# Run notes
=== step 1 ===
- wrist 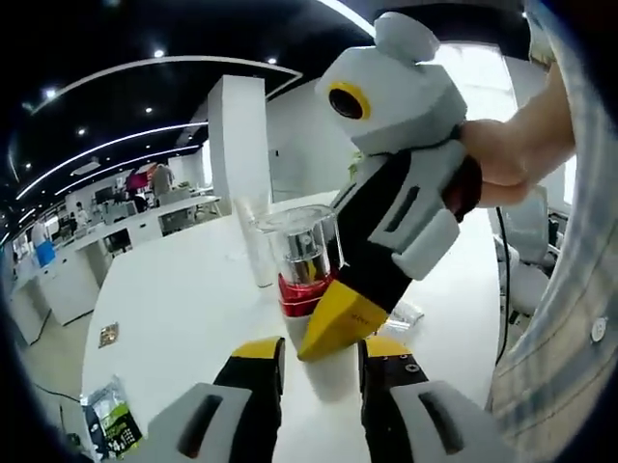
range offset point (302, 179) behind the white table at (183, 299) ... 290.6 cm
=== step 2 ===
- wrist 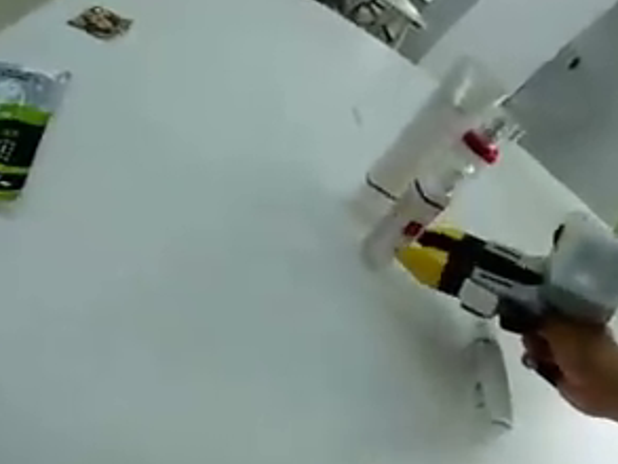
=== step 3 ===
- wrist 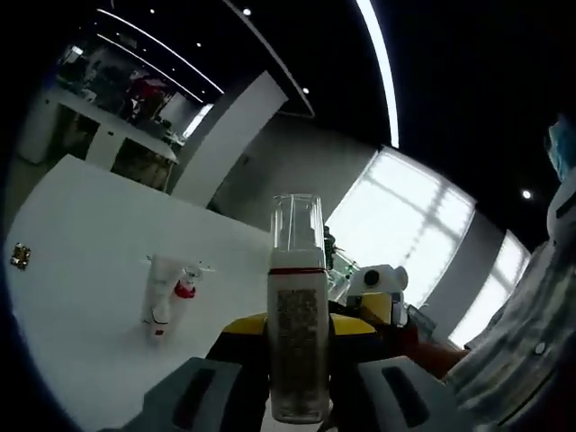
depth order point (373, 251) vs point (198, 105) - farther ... point (198, 105)
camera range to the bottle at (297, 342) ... 8.1 cm
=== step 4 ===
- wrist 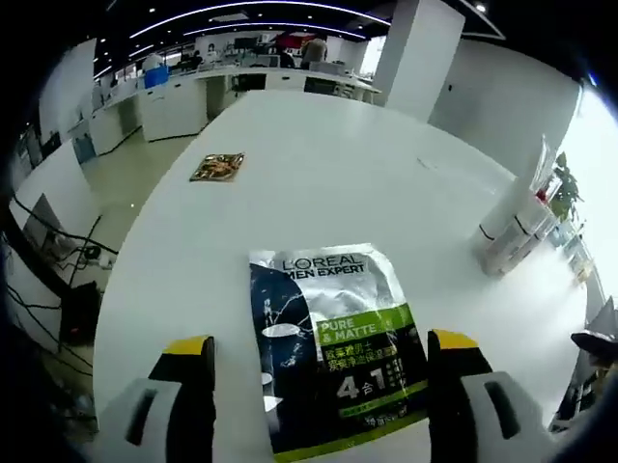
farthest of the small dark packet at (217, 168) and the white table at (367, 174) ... the white table
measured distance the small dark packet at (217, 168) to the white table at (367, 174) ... 20.9 cm
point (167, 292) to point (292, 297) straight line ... 9.9 cm
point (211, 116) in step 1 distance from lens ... 224.9 cm
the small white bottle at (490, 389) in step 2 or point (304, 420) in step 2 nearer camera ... point (304, 420) in step 2
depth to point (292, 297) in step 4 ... 13.7 cm
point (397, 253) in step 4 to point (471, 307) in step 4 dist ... 10.5 cm
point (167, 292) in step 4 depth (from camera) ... 12.1 cm
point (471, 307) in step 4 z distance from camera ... 16.2 cm
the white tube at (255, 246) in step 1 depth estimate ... 29.5 cm
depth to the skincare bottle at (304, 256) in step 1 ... 9.6 cm
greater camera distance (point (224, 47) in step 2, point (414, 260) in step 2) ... point (224, 47) in step 2
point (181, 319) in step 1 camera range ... 27.9 cm
